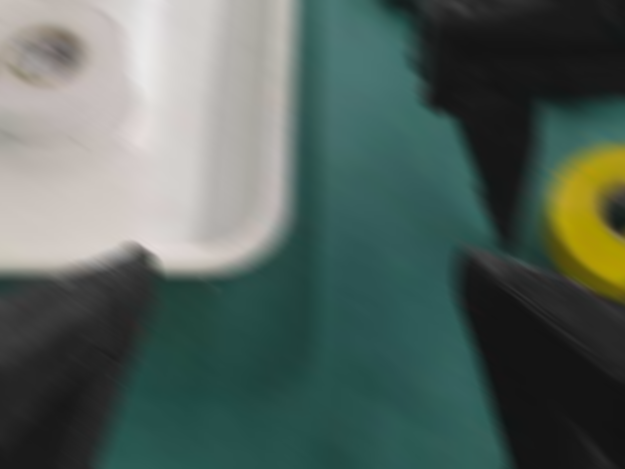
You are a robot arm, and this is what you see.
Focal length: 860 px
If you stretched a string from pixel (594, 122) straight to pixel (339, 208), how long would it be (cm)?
~13.2 cm.
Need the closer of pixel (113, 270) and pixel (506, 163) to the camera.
Pixel (113, 270).
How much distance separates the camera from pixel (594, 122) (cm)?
~41.5 cm.
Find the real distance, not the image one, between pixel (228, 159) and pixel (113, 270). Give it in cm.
~26.4 cm.
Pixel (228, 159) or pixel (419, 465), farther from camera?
Pixel (228, 159).
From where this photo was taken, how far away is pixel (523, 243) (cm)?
~37.8 cm.
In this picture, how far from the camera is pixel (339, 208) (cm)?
~38.9 cm.
